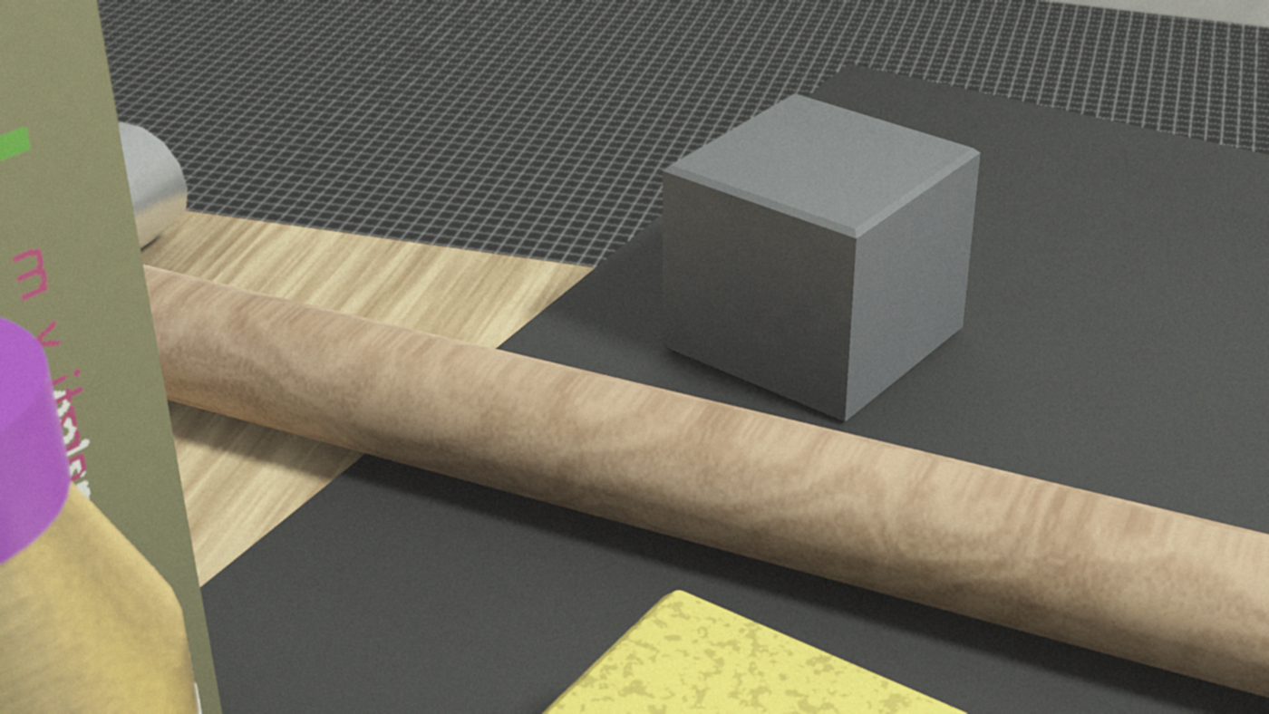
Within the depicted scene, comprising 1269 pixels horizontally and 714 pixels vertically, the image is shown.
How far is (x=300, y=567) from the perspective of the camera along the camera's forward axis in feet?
1.064

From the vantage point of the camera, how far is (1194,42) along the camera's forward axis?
2760mm

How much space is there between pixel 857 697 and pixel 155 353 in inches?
4.25

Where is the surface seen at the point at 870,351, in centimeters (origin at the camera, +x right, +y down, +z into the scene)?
(4.6, -0.1, 35.8)

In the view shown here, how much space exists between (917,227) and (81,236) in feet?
0.569

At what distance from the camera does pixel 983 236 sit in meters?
0.424

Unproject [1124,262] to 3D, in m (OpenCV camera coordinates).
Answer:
(0.111, -0.021, 0.414)

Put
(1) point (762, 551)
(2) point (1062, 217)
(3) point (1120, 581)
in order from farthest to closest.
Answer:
(2) point (1062, 217)
(1) point (762, 551)
(3) point (1120, 581)

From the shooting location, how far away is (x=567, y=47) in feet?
9.077

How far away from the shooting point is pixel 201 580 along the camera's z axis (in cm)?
32.5

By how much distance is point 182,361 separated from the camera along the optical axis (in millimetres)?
351

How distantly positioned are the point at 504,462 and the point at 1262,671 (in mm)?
131

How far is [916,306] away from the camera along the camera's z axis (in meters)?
0.367

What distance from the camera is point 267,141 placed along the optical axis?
250.1 centimetres

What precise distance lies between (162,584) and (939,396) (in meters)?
0.206

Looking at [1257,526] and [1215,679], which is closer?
[1215,679]

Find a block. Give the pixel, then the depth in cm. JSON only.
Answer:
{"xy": [817, 252], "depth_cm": 34.5}

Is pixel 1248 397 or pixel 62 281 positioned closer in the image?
pixel 62 281
